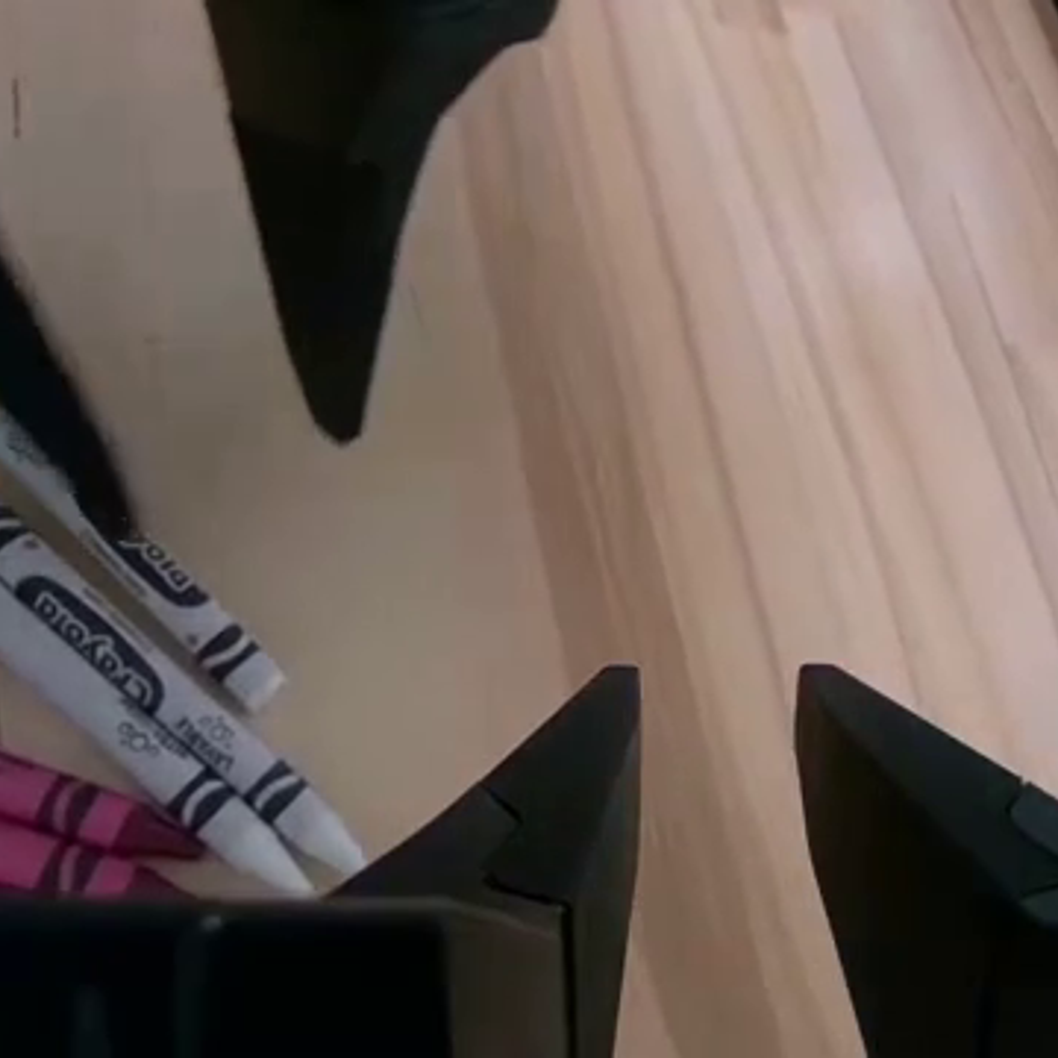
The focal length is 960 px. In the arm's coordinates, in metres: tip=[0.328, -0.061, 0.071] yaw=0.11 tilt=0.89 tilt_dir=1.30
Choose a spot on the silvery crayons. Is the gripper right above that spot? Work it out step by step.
Silvery crayons: pixel (89, 630)
Spot straight below the gripper: (509, 804)
Offset right in the image ≈ -0.073 m
Offset up in the image ≈ 0.020 m
Image right, in the arm's axes = (cos(yaw), sin(yaw)) = (cos(0.11), sin(0.11)) = (0.994, 0.110)
Image up, in the arm's axes = (-sin(yaw), cos(yaw)) = (-0.110, 0.994)
Move = offset right × image right + offset up × image up = -0.073 × (0.994, 0.110) + 0.020 × (-0.110, 0.994) = (-0.075, 0.012) m
Goal = tip + move = (0.328, -0.061) + (-0.075, 0.012) = (0.253, -0.049) m
Distance to move = √((-0.075)² + 0.012²) = 0.076 m
Lined up (within 0.02 m)? 0.076 ≥ 0.02, so no
